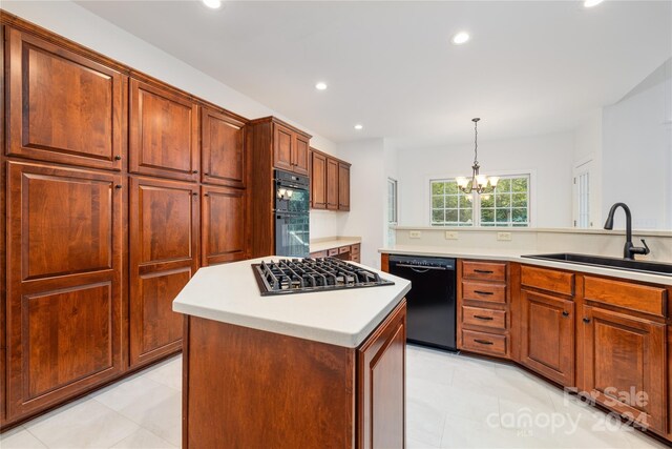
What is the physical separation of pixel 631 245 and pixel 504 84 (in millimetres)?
1991

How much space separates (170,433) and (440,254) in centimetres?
220

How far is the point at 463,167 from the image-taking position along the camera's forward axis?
17.9 feet

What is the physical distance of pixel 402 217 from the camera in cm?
587

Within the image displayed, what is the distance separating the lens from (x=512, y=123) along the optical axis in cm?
432

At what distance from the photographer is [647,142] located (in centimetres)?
323

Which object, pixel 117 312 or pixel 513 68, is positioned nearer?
pixel 117 312

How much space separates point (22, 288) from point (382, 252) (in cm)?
245

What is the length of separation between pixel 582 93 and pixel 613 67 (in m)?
0.59

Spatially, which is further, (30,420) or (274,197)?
(274,197)

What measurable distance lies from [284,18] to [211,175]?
4.57 ft

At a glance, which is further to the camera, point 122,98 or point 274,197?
point 274,197

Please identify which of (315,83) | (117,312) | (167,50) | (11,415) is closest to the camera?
(11,415)

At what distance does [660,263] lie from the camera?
1.82 meters

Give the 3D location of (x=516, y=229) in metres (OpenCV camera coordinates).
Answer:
(1.69, 0.05, 2.65)

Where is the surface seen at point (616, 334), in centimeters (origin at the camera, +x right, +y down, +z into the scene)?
(163, 64, 164)

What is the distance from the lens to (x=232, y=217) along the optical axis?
2.78 metres

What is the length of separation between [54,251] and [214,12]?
185cm

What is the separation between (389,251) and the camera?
2656 mm

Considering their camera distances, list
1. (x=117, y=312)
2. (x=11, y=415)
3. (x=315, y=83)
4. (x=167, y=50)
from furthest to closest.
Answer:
(x=315, y=83), (x=167, y=50), (x=117, y=312), (x=11, y=415)

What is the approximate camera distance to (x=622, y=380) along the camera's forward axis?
161cm

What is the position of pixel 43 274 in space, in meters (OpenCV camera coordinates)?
(-1.66, 0.29, 1.60)

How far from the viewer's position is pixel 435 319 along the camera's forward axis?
2.51 m
